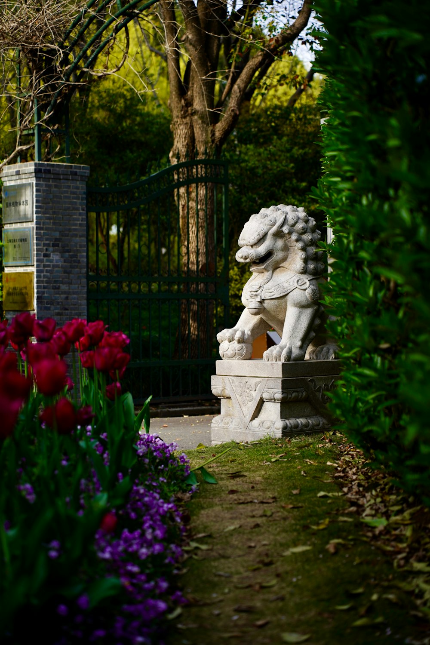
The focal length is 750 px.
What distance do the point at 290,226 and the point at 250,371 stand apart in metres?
1.40

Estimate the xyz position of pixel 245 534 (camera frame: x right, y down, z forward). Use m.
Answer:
(0.16, 1.12, 3.95)

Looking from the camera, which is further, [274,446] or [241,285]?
[241,285]

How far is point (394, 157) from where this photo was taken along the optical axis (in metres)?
2.86

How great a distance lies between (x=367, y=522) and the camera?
4008mm

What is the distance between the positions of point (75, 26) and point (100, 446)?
7.12 metres

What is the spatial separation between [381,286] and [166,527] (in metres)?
1.69

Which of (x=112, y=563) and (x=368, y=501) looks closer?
(x=112, y=563)

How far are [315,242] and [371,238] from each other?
307cm

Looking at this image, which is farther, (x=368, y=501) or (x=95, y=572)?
(x=368, y=501)

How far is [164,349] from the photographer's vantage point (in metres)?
14.0

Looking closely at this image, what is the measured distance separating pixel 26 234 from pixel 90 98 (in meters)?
10.0

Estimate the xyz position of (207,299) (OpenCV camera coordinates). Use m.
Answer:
(-0.10, -0.33, 10.81)

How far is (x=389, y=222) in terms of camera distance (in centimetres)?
287

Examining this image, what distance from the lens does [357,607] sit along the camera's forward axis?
10.6 feet

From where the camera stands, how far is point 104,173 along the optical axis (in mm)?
17375

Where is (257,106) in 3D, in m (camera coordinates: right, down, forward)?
(1.03, -5.26, 18.30)

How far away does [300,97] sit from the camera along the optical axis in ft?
63.3

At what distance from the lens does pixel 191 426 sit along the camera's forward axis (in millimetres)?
9188

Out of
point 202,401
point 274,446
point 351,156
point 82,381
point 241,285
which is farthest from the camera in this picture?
point 241,285

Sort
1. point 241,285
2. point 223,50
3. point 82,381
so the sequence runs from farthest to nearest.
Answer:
point 223,50
point 241,285
point 82,381

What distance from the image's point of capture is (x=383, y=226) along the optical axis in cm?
319

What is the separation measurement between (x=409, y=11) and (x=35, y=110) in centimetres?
753
